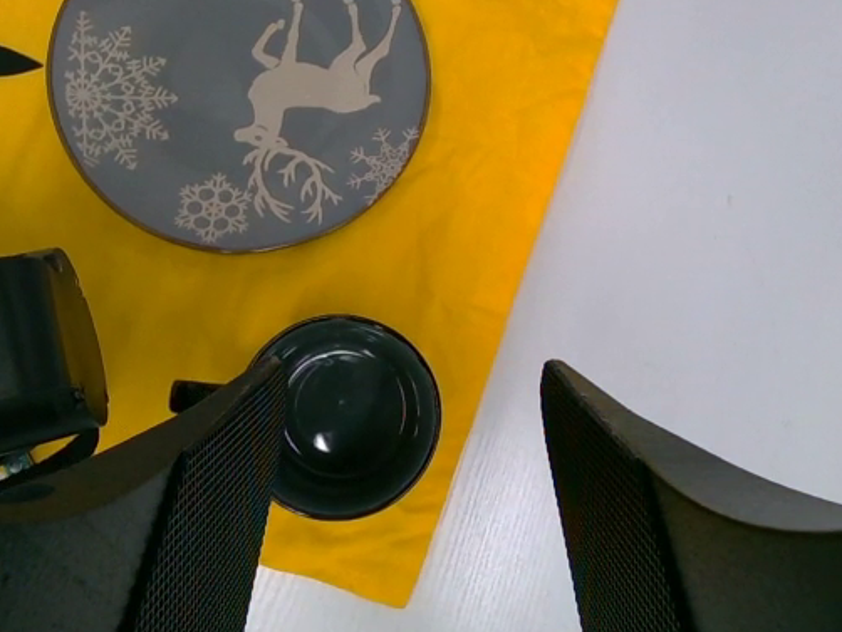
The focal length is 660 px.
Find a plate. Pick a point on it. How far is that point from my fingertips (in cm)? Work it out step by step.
Where the fingertips would meet: pixel (409, 372), depth ≈ 14.9 cm
Plate: pixel (239, 67), depth ≈ 38.6 cm
Forward = object depth − fingertip depth = 38.6 − 14.9 = 23.7 cm
Right of the fingertips ≈ -10.5 cm
Down from the fingertips ≈ -15.1 cm
Total distance = √(forward² + right² + down²) = √(23.7² + (-10.5)² + (-15.1)²) = 30.0 cm
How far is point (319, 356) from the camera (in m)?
0.357
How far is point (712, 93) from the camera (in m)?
0.426
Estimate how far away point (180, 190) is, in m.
0.367
